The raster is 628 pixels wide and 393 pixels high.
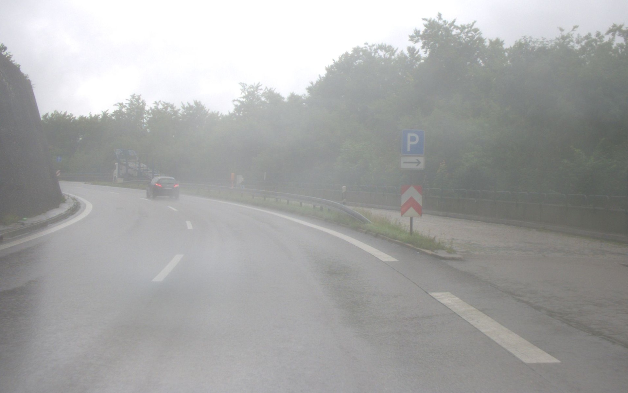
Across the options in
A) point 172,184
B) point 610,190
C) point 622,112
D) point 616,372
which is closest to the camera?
point 616,372

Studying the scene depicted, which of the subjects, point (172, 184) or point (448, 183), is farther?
point (172, 184)

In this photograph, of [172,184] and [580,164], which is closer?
[580,164]

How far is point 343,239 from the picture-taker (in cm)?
2679

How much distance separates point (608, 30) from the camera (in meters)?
75.4

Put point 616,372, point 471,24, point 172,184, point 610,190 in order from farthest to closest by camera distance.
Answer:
point 172,184 > point 610,190 > point 471,24 > point 616,372

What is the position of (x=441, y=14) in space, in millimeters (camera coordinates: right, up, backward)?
(3044, 4160, -26348)

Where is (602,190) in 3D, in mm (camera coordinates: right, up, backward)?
(11951, 83, -46054)

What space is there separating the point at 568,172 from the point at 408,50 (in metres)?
28.8

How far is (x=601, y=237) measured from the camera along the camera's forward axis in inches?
1341

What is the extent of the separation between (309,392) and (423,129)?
19078mm

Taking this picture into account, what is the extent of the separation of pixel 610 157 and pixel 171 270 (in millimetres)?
31392

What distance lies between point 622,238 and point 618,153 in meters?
14.7

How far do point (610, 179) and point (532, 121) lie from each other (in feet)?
54.5

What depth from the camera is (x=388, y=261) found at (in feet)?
87.8

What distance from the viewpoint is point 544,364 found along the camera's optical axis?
9423 mm

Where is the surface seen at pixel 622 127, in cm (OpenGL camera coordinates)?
(1409, 292, -5087)

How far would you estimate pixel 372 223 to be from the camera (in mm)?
33211

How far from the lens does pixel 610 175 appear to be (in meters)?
46.3

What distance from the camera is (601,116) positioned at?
50.9 m

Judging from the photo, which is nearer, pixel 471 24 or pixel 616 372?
pixel 616 372

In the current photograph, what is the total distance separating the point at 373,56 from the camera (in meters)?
26.6

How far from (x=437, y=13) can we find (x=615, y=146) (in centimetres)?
2633
